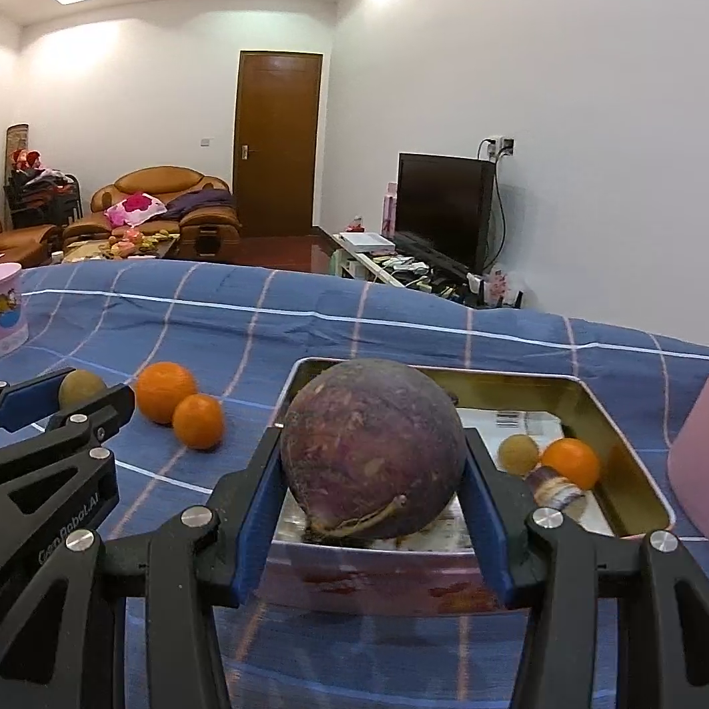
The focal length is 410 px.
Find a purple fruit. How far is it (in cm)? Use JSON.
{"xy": [372, 437], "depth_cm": 8.7}
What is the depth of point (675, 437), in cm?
26.3
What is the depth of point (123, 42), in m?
2.88
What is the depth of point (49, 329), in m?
0.36
